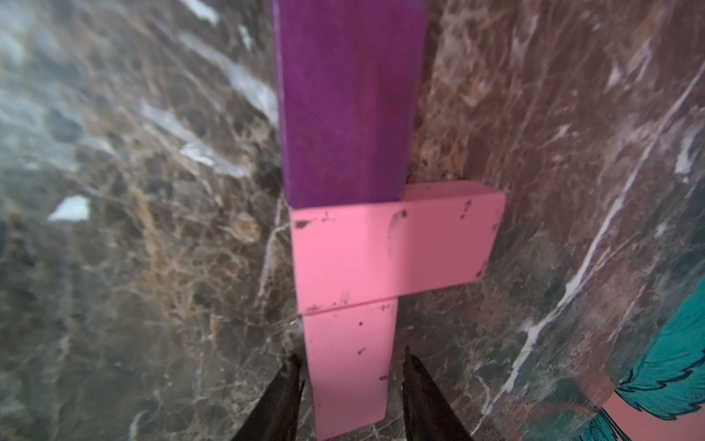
(1) What's the difference between how far pixel 442,361 is and how far pixel 237,329 is from the camera, in mm? Just the number.
Solution: 43
(2) From the camera's point of view, which is nearer: pixel 197,265 or pixel 517,267?
Solution: pixel 197,265
(3) From the camera, how far is pixel 333,272, in mm? Just the number.
Solution: 65
